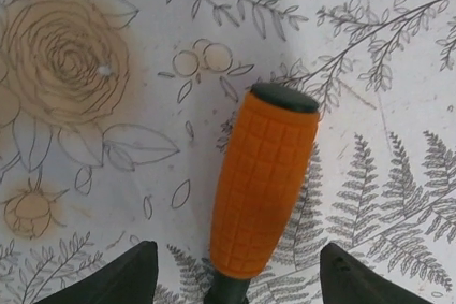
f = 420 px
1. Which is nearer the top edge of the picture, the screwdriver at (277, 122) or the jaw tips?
the screwdriver at (277, 122)
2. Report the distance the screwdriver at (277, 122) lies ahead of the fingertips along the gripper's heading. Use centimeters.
0.9
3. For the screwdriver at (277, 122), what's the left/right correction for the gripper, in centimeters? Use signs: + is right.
1.2
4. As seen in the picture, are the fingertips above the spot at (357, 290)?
yes
